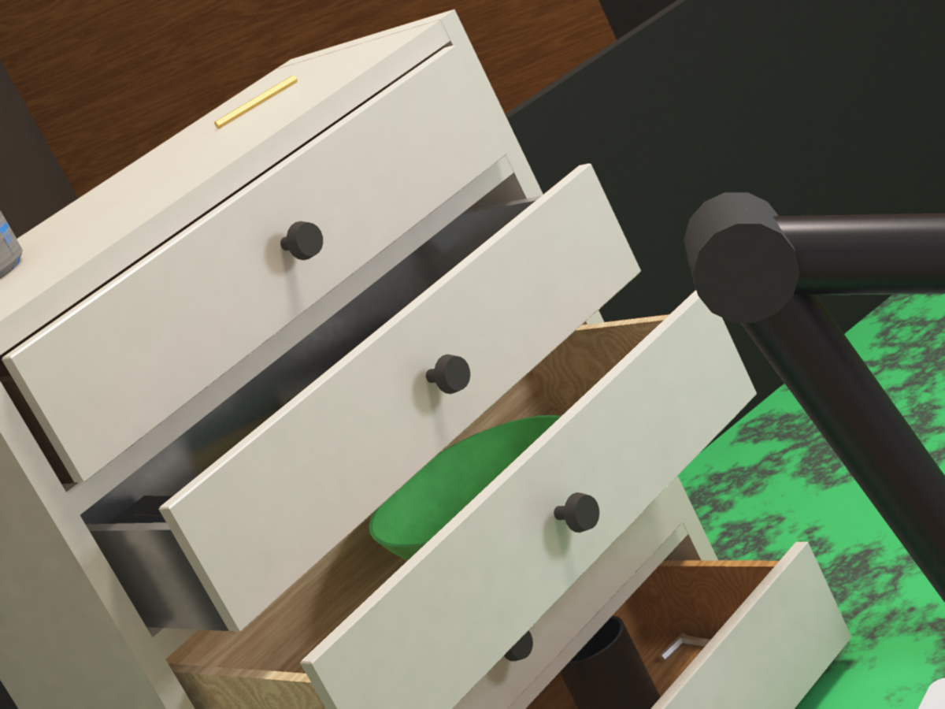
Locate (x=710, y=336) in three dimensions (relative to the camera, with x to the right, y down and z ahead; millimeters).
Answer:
(180, -13, 1495)

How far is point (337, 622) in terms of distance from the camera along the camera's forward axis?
1.495 m

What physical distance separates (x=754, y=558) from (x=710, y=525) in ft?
0.353

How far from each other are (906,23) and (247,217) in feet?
3.727

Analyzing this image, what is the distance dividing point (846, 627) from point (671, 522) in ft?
0.548

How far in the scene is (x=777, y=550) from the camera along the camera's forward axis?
1842 mm

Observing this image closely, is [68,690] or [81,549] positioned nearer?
[81,549]

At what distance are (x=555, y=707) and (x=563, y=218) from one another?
44.7 centimetres

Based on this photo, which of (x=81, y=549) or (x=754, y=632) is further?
(x=754, y=632)

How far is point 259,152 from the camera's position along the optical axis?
1.407 m

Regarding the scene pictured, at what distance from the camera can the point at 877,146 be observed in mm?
2246

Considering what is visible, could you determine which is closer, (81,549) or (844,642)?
(81,549)

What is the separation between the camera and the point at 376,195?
4.798 ft

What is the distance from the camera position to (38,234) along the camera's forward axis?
148.7cm

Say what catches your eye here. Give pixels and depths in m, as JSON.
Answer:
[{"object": "mug", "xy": [609, 672], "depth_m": 1.587}]

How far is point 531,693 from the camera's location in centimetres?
154.6

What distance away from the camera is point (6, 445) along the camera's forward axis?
1257mm

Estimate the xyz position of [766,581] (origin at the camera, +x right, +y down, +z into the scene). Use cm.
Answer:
(23.1, 17.9, 155.2)
